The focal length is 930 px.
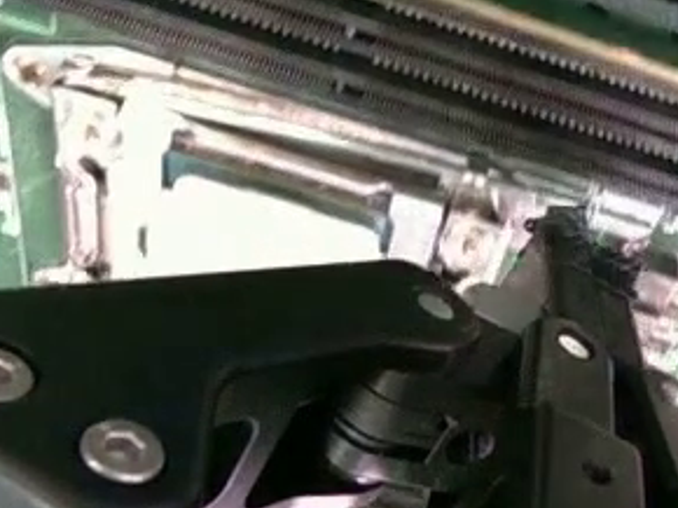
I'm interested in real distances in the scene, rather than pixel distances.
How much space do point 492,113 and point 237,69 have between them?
0.140 feet

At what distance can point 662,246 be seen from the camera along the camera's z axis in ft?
0.544

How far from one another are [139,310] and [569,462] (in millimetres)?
43

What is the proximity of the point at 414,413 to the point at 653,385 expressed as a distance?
3.5 centimetres

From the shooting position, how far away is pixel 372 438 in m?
0.106

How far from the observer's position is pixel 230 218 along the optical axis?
0.178 metres

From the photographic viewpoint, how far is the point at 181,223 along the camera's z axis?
0.182 m

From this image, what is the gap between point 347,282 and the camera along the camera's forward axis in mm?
108

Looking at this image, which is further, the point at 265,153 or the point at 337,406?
the point at 265,153

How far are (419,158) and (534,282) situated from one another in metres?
0.036

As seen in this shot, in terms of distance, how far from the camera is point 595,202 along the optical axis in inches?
6.38

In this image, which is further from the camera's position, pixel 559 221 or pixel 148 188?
pixel 148 188

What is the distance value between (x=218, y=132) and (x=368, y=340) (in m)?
0.078

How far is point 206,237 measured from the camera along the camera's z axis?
0.183 m

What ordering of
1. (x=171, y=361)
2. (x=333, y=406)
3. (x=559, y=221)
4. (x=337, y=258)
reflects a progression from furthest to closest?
(x=337, y=258)
(x=559, y=221)
(x=333, y=406)
(x=171, y=361)

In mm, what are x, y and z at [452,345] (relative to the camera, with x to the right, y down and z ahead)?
(13, 11, 106)

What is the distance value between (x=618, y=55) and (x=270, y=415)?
58 mm

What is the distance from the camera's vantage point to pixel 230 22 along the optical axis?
15.7 centimetres

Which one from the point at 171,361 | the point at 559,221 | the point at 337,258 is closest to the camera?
the point at 171,361

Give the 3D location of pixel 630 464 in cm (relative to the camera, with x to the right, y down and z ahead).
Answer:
(3.0, 2.1, 9.0)

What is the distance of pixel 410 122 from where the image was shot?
0.159 metres

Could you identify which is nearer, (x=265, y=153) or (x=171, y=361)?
(x=171, y=361)

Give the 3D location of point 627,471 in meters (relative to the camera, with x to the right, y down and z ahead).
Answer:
(0.029, 0.022, 0.089)
